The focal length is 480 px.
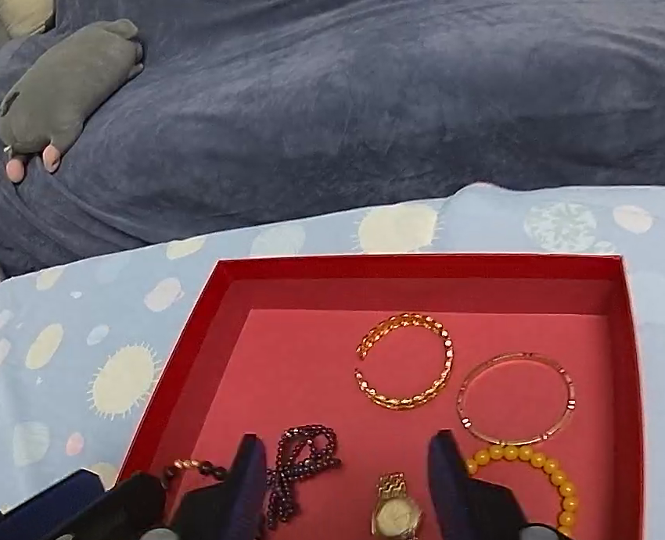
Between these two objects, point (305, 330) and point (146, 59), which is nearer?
point (305, 330)

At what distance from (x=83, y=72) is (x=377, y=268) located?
40.26 inches

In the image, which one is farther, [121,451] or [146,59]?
[146,59]

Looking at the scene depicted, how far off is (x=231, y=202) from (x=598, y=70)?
25.67 inches

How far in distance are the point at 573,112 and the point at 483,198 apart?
425 millimetres

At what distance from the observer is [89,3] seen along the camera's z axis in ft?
3.87

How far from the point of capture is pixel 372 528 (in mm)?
205

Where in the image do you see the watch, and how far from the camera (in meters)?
[397,519], 0.197 meters

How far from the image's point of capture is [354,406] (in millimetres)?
259

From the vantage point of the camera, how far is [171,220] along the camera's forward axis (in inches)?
35.52

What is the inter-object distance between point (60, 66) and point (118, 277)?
0.81 metres

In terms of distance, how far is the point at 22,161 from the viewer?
0.95 metres

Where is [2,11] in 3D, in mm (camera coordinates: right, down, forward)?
(-1166, -968, 1251)

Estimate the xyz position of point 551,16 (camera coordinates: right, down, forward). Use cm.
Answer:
(34.9, -42.9, 66.0)

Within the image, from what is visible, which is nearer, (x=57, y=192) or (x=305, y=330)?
(x=305, y=330)

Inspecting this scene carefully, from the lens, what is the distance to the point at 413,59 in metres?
0.69

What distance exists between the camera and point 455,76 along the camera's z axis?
2.193 feet

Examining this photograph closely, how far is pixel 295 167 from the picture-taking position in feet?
2.59
